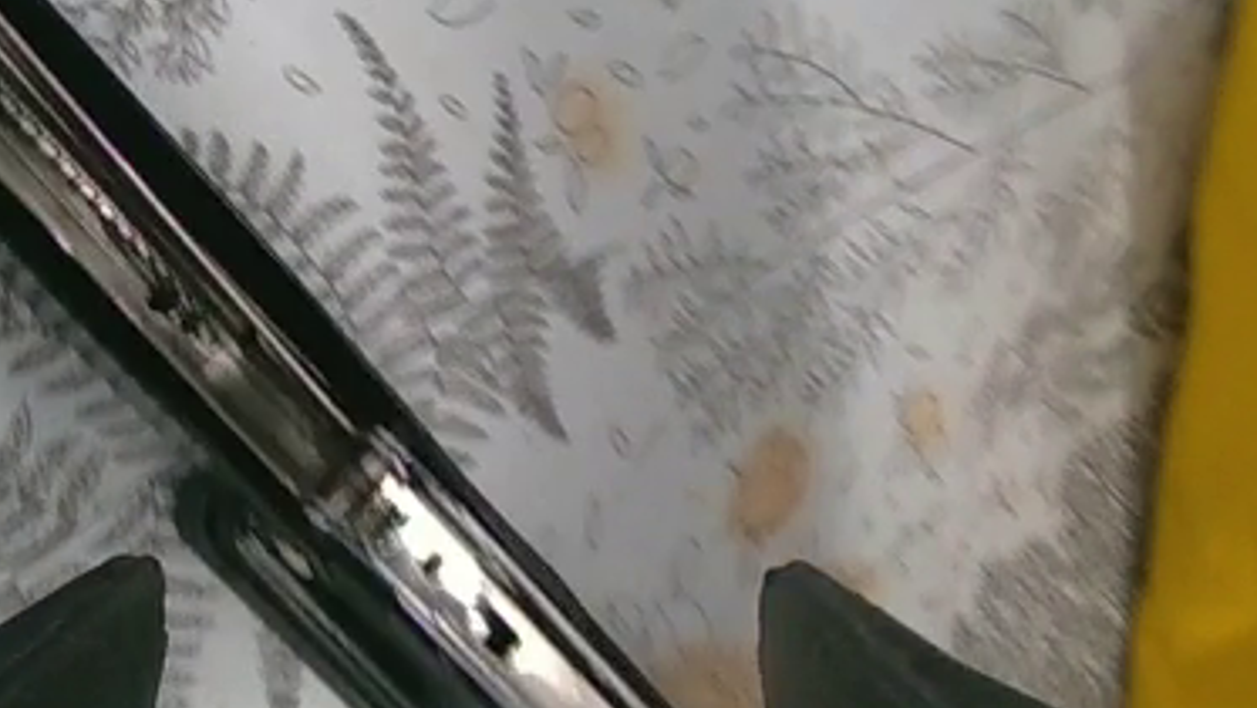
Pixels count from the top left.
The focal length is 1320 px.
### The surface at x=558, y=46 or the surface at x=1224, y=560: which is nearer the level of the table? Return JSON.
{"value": "surface at x=558, y=46"}

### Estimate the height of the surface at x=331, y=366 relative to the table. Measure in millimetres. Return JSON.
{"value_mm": 27}

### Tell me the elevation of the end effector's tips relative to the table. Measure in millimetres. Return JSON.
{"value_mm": 55}

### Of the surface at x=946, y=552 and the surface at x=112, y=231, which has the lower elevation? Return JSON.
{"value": "surface at x=946, y=552"}

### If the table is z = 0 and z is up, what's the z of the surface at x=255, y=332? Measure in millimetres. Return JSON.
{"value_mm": 27}

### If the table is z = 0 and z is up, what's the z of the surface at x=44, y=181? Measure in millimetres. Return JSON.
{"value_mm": 28}

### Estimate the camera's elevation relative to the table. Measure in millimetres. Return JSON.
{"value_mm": 178}

